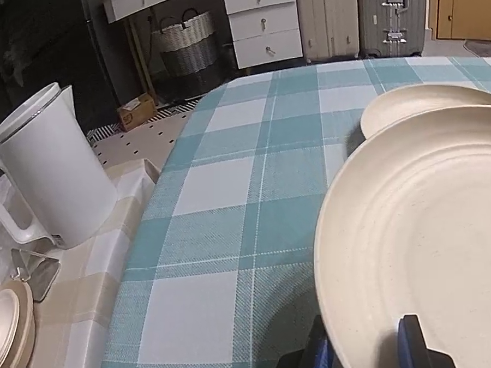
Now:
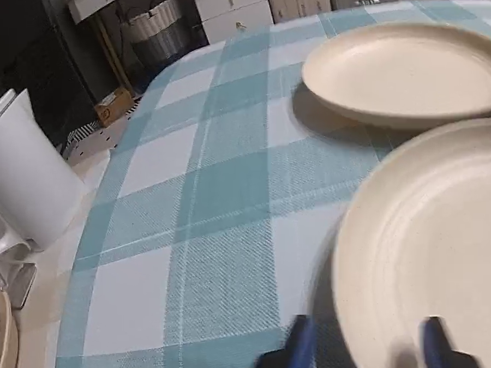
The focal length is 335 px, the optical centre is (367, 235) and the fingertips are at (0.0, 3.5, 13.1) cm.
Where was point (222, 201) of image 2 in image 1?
[289, 236]
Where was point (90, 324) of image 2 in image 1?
[146, 333]
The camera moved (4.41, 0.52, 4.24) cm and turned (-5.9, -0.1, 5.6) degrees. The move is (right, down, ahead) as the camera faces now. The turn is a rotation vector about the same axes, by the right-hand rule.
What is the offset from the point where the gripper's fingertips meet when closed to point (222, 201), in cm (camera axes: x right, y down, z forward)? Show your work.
Match in image 1: (289, 236)
Lens distortion: too large to triangulate
Estimated depth ~ 24.8 cm
Right of the camera ~ -11.5 cm
Down from the camera ~ -2.7 cm
From the fingertips = (right, down, depth) - fingertips = (-11.5, -2.7, 24.8) - (0.0, 3.5, 13.1) = (-11.5, -6.2, 11.7) cm
Between the fingers? no
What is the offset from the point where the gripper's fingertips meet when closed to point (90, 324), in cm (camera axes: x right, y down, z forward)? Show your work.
Match in image 1: (146, 333)
Lens distortion: too large to triangulate
Estimated depth ~ 18.9 cm
Right of the camera ~ -21.8 cm
Down from the camera ~ 7.0 cm
From the fingertips = (right, down, depth) - fingertips = (-21.8, 7.0, 18.9) - (0.0, 3.5, 13.1) = (-21.8, 3.5, 5.8) cm
Between the fingers? no
